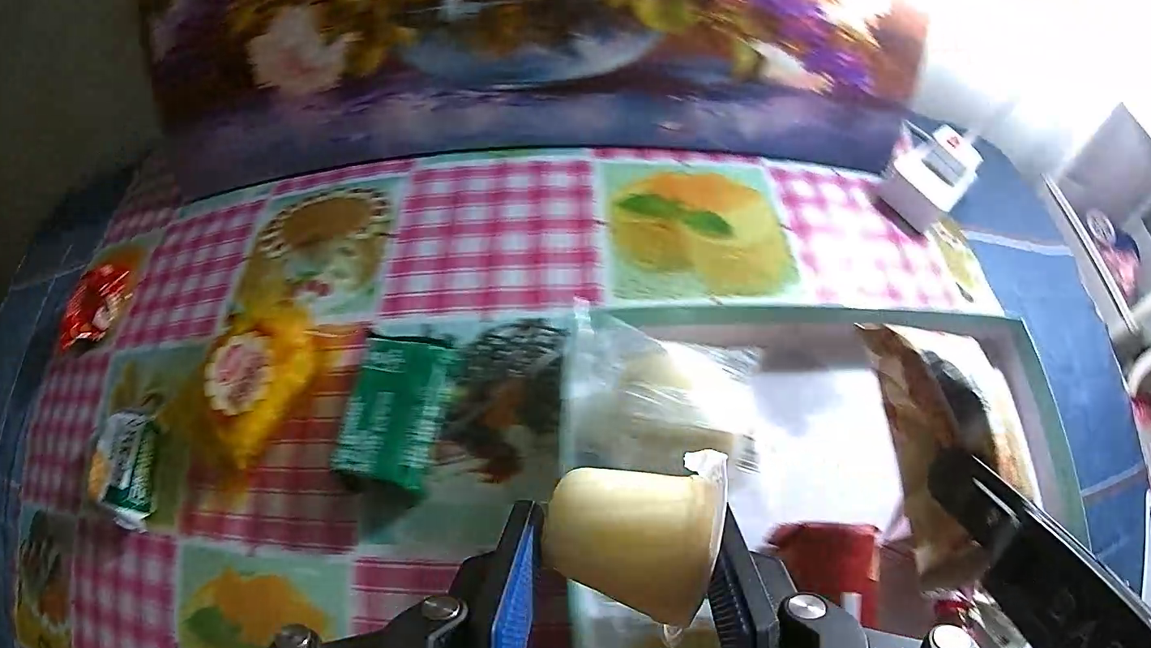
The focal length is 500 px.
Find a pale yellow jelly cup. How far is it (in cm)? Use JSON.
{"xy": [639, 538], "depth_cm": 10.4}
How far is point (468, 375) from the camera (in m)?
0.238
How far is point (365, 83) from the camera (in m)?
0.256
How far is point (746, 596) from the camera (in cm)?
8.3
